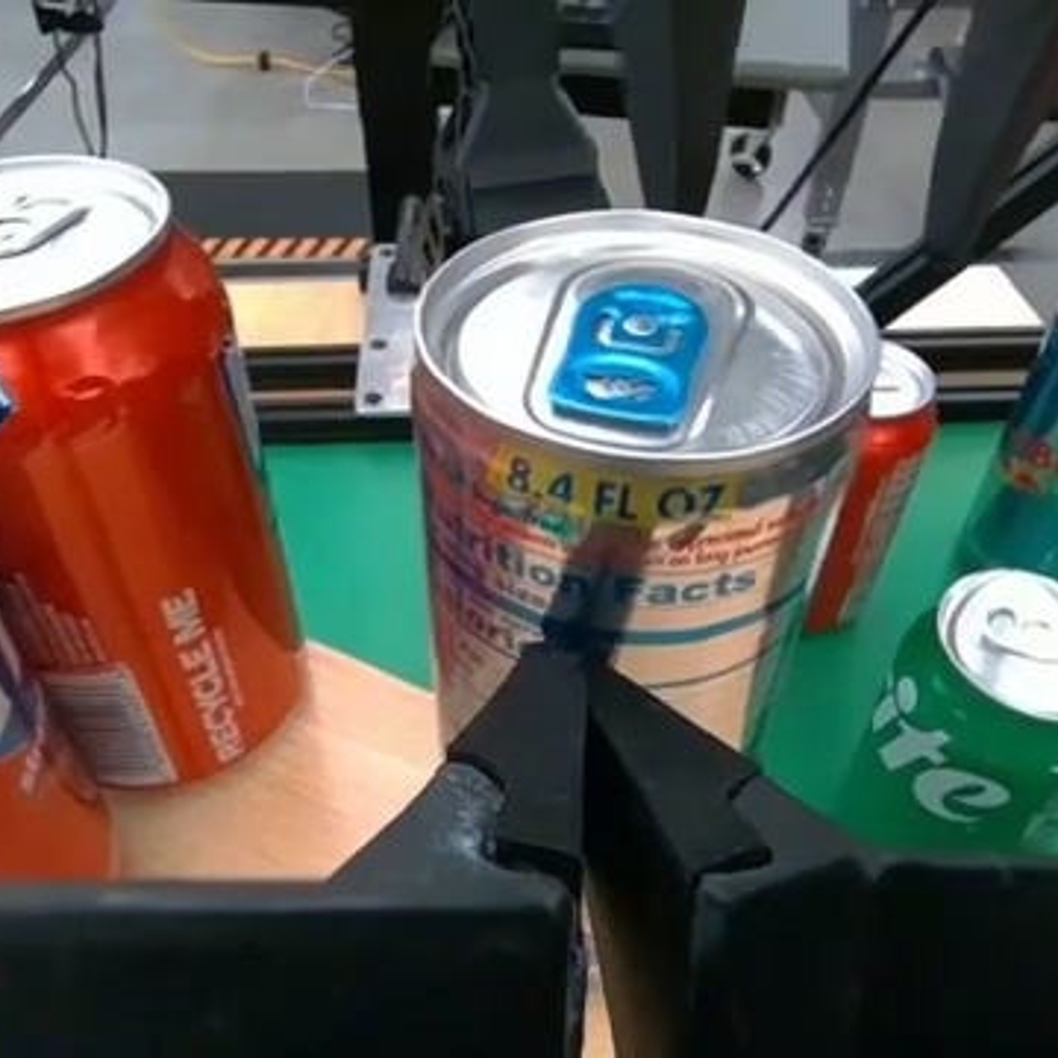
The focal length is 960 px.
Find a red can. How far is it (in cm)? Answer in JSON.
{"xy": [900, 427], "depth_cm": 35.7}
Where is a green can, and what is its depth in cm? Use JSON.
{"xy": [997, 730], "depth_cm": 26.3}
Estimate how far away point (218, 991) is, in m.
0.035
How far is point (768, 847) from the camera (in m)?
0.063
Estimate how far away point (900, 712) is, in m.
0.289
